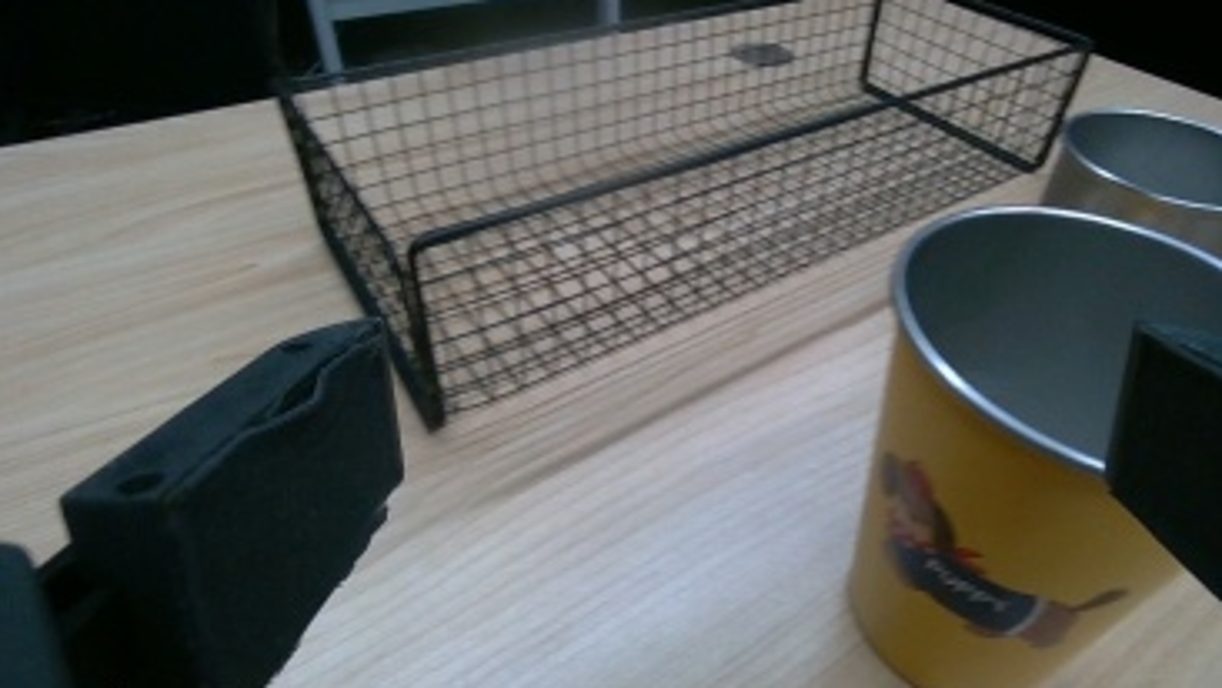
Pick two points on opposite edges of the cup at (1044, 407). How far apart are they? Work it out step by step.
Actual size ~ 12.6 cm
Edges: (855, 611), (1191, 249)
Apparent size = sqrt((1191 - 855)**2 + (611 - 249)**2) = 494 px
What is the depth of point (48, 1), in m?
1.40
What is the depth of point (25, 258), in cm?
31.6
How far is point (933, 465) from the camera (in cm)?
14.4
